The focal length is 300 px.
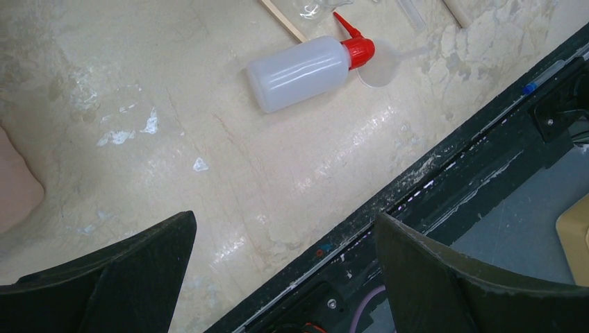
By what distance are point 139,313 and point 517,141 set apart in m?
0.556

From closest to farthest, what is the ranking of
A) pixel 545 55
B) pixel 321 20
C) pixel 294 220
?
pixel 321 20, pixel 294 220, pixel 545 55

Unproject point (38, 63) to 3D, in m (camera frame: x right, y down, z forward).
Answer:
(-0.264, -0.106, 0.301)

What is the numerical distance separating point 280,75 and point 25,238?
33.1cm

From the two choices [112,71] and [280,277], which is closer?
[112,71]

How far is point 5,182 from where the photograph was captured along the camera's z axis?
0.260m

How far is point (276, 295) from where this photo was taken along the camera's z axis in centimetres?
41.8

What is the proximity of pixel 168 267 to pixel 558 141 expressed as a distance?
0.617 meters

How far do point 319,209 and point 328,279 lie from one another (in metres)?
0.106

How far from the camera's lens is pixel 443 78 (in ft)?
1.390

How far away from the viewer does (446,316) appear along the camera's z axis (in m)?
0.076

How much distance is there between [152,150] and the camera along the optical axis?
343 mm

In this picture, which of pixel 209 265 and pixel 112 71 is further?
pixel 209 265

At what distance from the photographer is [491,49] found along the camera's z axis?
1.432 feet

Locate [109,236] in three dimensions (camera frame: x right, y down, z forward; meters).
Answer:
(-0.221, 0.081, 0.347)

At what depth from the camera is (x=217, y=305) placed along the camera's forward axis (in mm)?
397

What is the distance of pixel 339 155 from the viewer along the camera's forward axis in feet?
1.324

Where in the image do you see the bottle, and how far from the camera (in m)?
[300,74], 0.319 m
